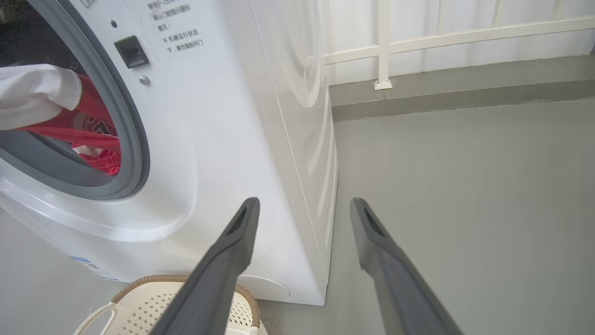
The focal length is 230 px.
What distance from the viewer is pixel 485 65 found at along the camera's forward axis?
1014 millimetres

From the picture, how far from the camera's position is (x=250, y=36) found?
0.547 feet

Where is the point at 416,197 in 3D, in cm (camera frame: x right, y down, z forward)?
(32.8, 2.7, 61.9)

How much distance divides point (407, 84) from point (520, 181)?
2.101ft

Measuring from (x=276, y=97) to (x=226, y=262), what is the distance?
178mm

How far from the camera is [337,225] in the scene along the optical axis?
1.975ft

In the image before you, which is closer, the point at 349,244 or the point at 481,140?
the point at 349,244

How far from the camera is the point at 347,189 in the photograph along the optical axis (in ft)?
2.28

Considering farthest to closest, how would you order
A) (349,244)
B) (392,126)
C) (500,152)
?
(392,126) > (500,152) > (349,244)

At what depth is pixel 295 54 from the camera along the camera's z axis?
0.921 feet

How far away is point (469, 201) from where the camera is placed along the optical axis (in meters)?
0.57

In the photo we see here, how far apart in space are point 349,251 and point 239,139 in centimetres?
43.1

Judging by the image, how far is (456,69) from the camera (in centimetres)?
104.6

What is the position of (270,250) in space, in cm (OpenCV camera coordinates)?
(-3.7, 8.9, 32.0)

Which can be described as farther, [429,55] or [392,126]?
[429,55]

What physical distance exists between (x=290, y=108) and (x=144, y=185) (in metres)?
0.22

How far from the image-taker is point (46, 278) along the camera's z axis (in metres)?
0.69

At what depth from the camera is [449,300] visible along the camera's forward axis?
0.42 metres

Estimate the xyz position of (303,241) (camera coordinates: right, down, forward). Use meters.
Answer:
(0.009, 0.073, 0.305)

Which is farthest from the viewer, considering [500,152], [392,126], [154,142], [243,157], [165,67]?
[392,126]

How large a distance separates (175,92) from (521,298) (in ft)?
2.01

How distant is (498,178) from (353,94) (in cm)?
68.6
